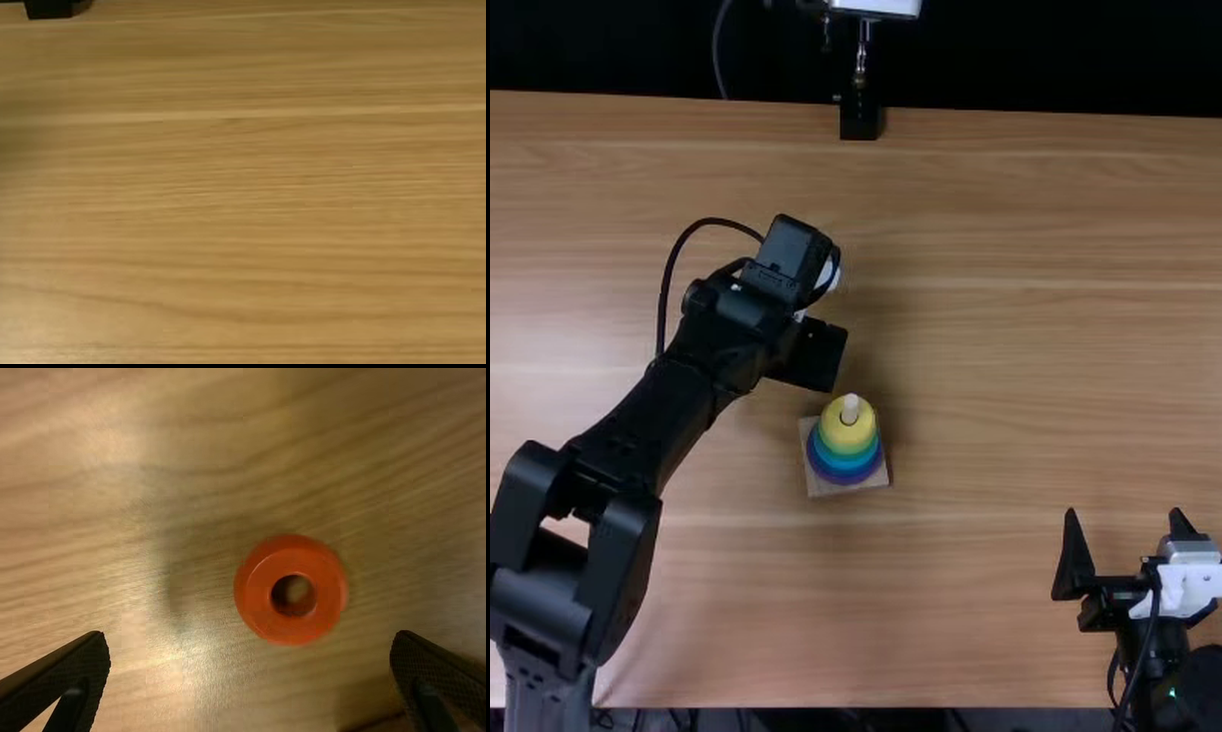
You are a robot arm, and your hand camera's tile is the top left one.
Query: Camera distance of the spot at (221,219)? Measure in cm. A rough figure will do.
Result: 33 cm
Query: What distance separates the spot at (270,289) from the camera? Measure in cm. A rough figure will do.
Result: 29 cm
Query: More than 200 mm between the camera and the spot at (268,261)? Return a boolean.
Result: True
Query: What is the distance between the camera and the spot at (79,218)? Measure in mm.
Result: 341 mm
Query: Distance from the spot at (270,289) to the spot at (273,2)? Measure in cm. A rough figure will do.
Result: 37 cm
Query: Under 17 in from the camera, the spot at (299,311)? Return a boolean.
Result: True
